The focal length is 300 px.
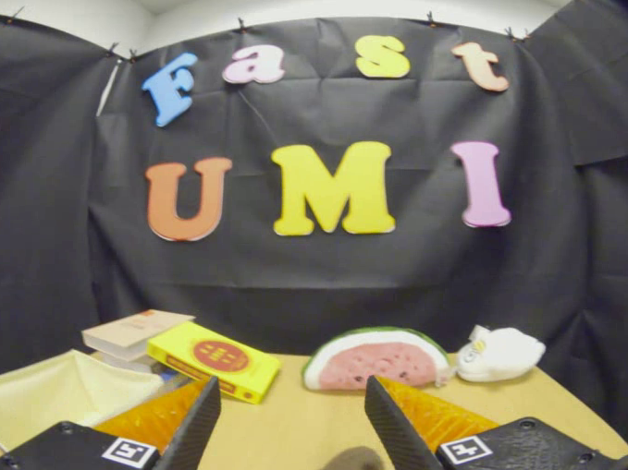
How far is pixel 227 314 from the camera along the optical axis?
0.90m

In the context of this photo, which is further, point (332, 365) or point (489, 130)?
point (489, 130)

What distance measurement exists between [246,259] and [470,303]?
724 mm

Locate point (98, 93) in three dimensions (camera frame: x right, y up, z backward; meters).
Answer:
(-0.946, 0.746, -0.908)

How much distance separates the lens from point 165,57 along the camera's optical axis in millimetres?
973

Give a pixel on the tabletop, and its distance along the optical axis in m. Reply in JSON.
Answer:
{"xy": [273, 463], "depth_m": 0.293}

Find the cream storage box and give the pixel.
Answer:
[56, 393]

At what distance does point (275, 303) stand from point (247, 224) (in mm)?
291

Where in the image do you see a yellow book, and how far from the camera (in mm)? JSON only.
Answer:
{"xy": [215, 360], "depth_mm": 535}

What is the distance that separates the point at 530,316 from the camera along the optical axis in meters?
0.78

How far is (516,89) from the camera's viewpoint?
802 mm

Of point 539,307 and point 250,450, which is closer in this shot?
point 250,450

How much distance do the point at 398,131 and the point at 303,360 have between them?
0.83 metres

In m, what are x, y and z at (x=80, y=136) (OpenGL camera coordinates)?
(-0.948, 0.485, -0.872)

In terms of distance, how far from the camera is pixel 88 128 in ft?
2.96

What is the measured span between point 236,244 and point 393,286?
0.50 metres

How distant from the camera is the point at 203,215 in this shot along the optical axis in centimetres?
92.8

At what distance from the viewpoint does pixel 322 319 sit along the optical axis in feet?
2.84

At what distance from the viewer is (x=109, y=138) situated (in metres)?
0.95

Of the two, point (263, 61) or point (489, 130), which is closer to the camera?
point (489, 130)
